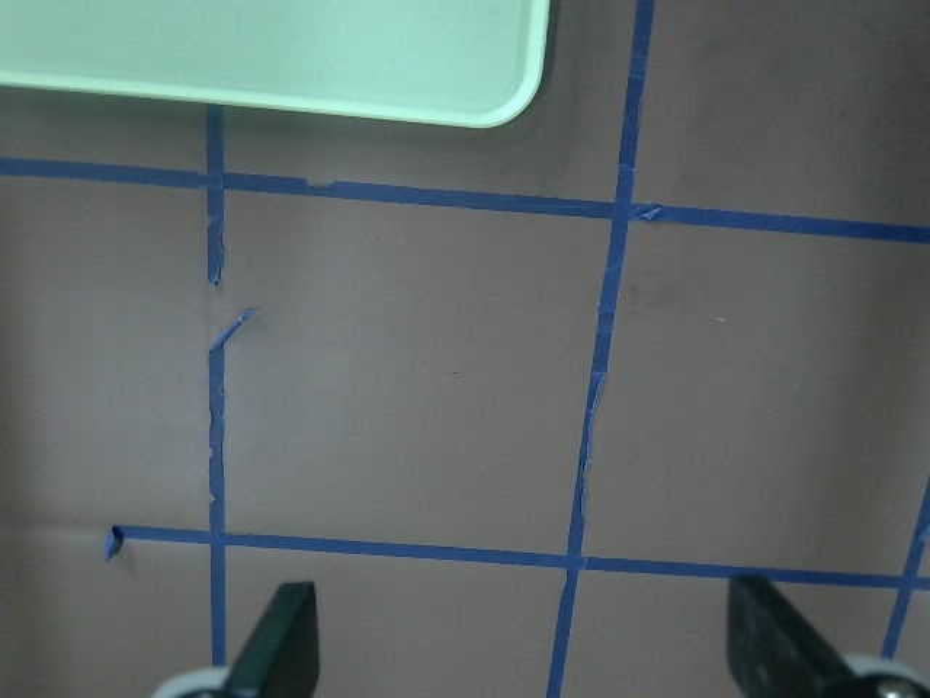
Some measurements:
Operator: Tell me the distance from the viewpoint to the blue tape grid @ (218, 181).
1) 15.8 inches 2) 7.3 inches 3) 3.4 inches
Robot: 1
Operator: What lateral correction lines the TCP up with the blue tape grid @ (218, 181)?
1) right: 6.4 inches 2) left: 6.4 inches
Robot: 2
